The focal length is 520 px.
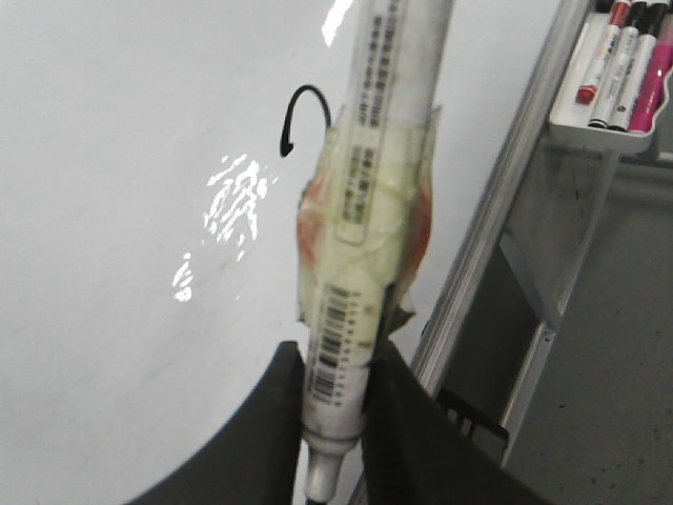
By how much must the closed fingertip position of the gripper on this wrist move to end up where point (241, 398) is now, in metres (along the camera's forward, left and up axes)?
(0.128, 0.045, -0.045)

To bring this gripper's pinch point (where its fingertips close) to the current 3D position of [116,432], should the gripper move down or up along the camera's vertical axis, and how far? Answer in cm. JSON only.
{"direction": "down", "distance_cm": 5.4}

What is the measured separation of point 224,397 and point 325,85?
16.4 cm

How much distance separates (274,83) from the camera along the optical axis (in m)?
0.265

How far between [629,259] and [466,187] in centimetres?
90.2

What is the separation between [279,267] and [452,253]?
0.101 m

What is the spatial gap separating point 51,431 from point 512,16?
0.336m

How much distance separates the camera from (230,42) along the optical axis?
259mm

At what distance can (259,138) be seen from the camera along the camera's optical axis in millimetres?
259

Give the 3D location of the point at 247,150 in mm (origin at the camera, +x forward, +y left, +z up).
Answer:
(256, 44, 40)

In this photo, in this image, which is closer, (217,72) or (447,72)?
(217,72)

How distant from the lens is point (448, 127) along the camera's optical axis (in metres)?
0.301

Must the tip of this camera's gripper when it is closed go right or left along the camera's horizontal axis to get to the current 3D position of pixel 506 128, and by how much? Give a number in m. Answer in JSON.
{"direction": "right", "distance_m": 0.104}

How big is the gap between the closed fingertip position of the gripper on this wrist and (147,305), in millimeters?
144

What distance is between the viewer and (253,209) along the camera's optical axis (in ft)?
0.834

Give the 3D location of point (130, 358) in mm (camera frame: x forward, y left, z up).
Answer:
(229, 91, -56)

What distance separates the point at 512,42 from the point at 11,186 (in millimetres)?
287

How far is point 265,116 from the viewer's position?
26.1 centimetres

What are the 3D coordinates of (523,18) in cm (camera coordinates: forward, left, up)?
(33.3, -11.8, 13.6)

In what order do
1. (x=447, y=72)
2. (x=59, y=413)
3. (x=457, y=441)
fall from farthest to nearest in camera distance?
1. (x=447, y=72)
2. (x=59, y=413)
3. (x=457, y=441)

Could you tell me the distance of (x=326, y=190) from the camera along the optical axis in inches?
3.58

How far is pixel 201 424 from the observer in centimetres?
23.8

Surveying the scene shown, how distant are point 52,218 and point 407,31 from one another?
197 millimetres

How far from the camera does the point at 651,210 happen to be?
3.491ft

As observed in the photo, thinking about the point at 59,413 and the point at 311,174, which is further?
the point at 311,174

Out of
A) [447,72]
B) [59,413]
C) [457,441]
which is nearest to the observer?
[457,441]

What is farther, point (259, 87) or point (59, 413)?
point (259, 87)
